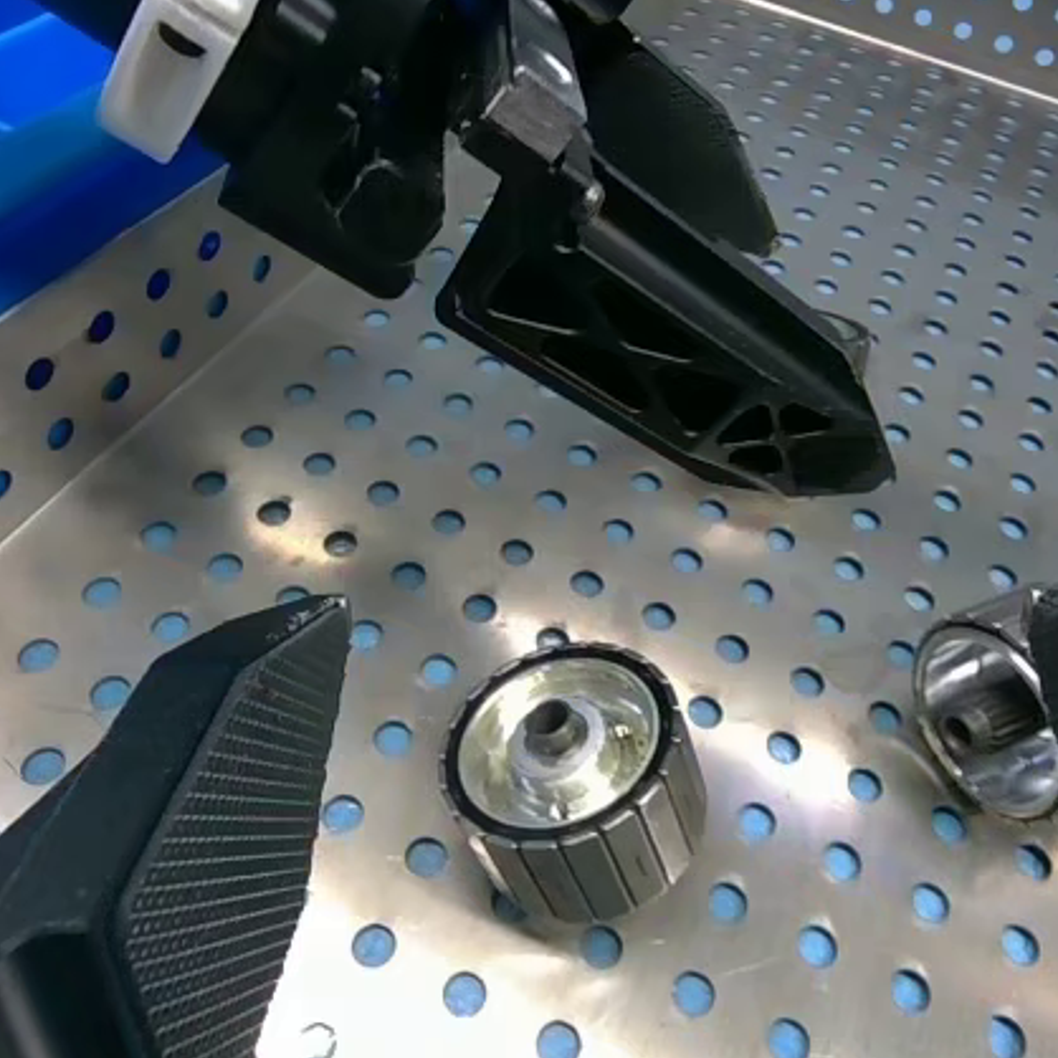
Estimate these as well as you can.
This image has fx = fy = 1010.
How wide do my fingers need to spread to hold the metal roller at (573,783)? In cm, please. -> Best guess: 3.5 centimetres.
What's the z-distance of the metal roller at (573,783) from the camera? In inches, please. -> That's 5.9 inches.
